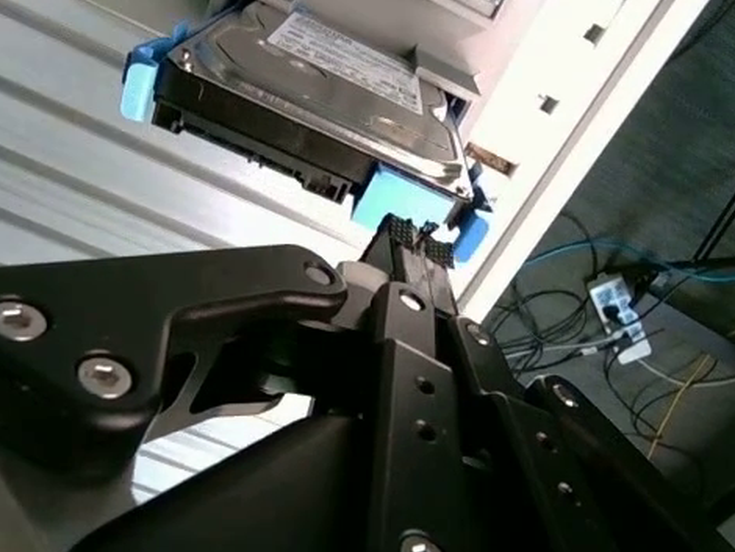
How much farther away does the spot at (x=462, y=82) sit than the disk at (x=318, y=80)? approx. 8.4 centimeters
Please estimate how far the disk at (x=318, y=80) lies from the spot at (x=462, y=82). approx. 10.6 centimeters
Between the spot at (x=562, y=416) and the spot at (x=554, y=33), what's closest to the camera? the spot at (x=562, y=416)
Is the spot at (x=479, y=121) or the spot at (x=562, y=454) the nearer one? the spot at (x=562, y=454)
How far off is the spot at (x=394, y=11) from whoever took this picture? approx. 30.2 centimeters
